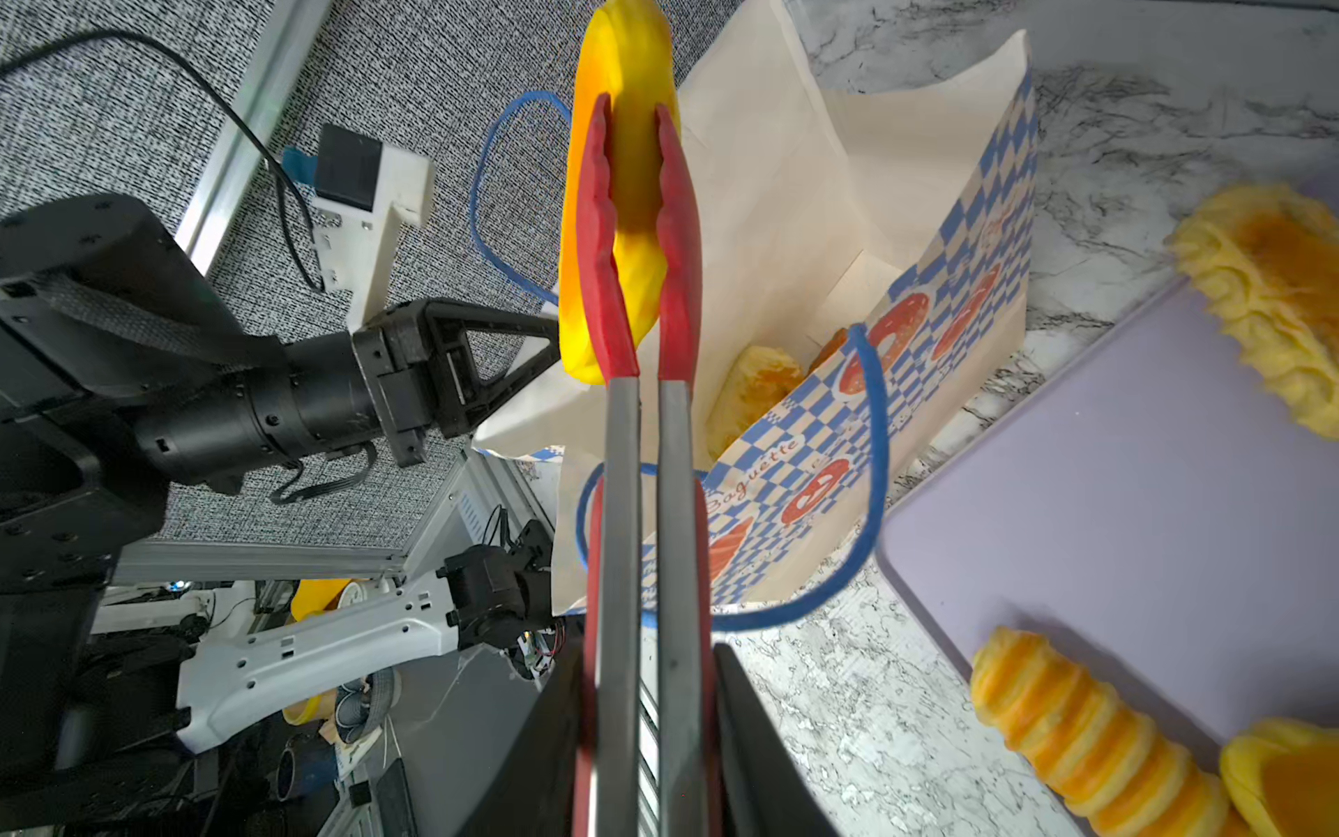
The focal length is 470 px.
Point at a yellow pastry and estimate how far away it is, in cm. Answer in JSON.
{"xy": [1127, 777], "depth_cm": 24.9}
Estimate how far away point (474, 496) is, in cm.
73.1
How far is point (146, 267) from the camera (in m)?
0.186
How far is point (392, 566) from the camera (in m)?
0.808
